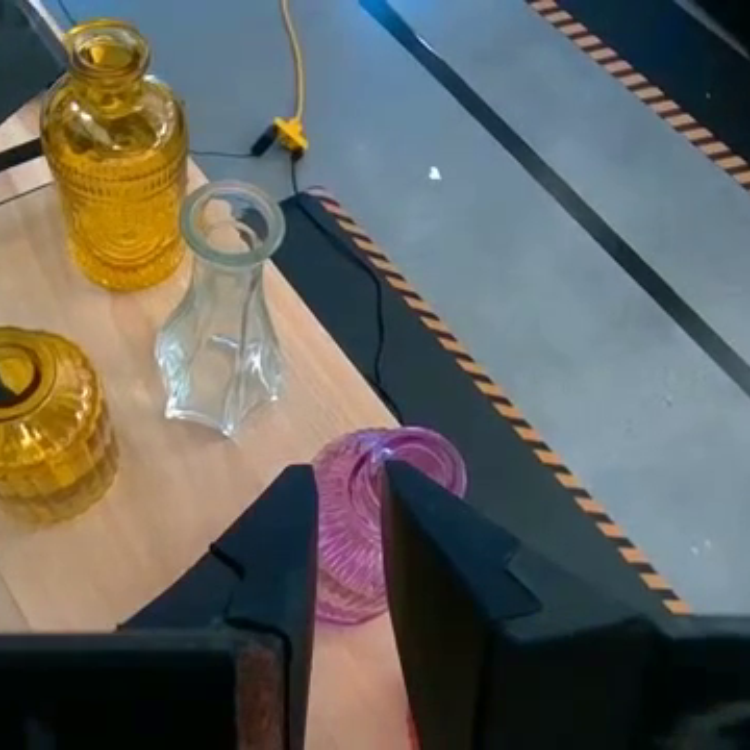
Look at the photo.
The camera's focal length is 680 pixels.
> Cutting a strip off one side of this photo to lose the yellow vase near (113, 115) but keep the pink ribbed vase near (348, 461), which side should I cut, right or left?
Left
> Does nudging the yellow vase near (113, 115) toward the right edge of the picture mean closing in on the pink ribbed vase near (348, 461) sideways?
Yes
> Trimming the picture strip by strip from its top, does the pink ribbed vase near (348, 461) survive longer than the yellow vase near (113, 115)?
Yes
